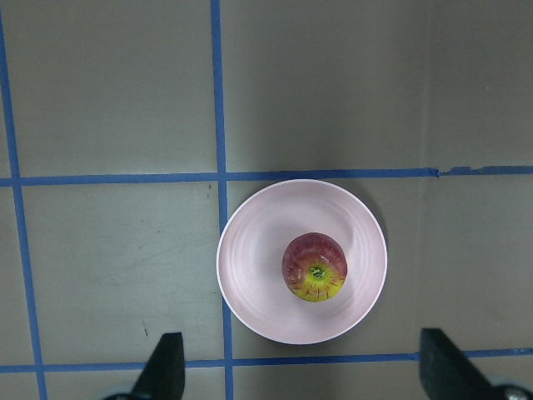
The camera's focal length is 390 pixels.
[request] What's the apple's width? (Unit: inches)
[reply] 2.7 inches
[request] Tell me the width of the plate in the real world. (Unit: inches)
[reply] 7.9 inches
